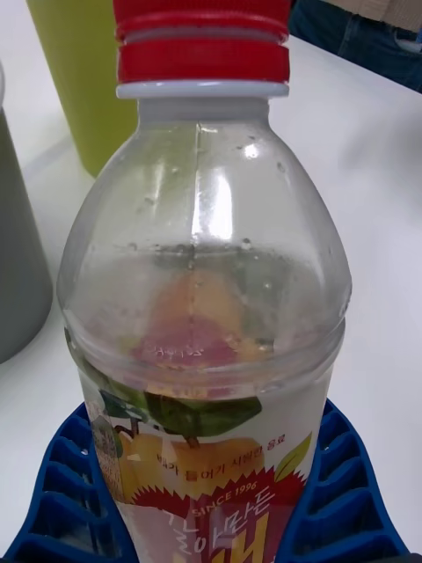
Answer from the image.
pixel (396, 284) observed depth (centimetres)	44.5
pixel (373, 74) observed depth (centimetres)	70.6
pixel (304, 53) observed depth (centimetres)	70.5
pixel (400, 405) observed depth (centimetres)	36.6
